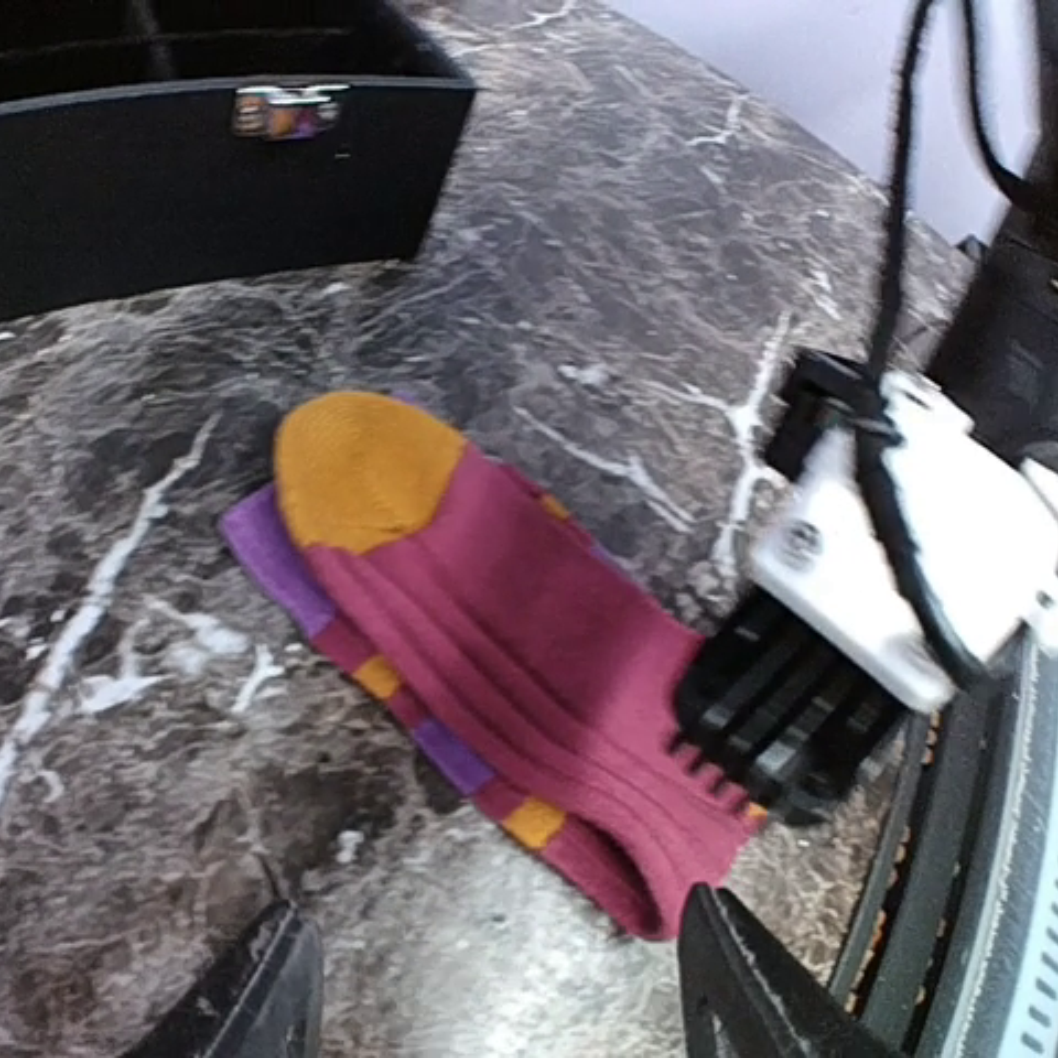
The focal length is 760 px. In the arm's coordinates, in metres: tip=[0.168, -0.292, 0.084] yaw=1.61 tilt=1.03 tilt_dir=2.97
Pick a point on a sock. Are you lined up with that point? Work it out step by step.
Sock: at (525, 640)
Going straight down, the gripper lands at: (382, 942)
Gap right in the picture: about 0.034 m
Gap up in the picture: about 0.078 m
Picture right, in the arm's axes = (cos(yaw), sin(yaw)) = (cos(1.61), sin(1.61)) = (-0.039, 0.999)
Picture up, in the arm's axes = (-sin(yaw), cos(yaw)) = (-0.999, -0.039)
Move = gap right * picture right + gap up * picture up = 0.034 * (-0.039, 0.999) + 0.078 * (-0.999, -0.039) = (-0.079, 0.031) m
New position = tip + move = (0.168, -0.292) + (-0.079, 0.031) = (0.089, -0.261) m
Length of the move = sqrt((-0.079)^2 + 0.031^2) = 0.085 m
Lined up (within 0.02 m)? 0.085 >= 0.02, so no
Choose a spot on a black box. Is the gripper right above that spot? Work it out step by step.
Black box: at (9, 159)
Going straight down, the gripper lands at: (382, 942)
Gap right in the picture: about -0.128 m
Gap up in the picture: about 0.163 m
Picture right, in the arm's axes = (cos(yaw), sin(yaw)) = (cos(1.61), sin(1.61)) = (-0.039, 0.999)
Picture up, in the arm's axes = (-sin(yaw), cos(yaw)) = (-0.999, -0.039)
Move = gap right * picture right + gap up * picture up = -0.128 * (-0.039, 0.999) + 0.163 * (-0.999, -0.039) = (-0.158, -0.134) m
New position = tip + move = (0.168, -0.292) + (-0.158, -0.134) = (0.010, -0.426) m
Length of the move = sqrt((-0.158)^2 + (-0.134)^2) = 0.207 m
Lined up (within 0.02 m)? 0.207 >= 0.02, so no
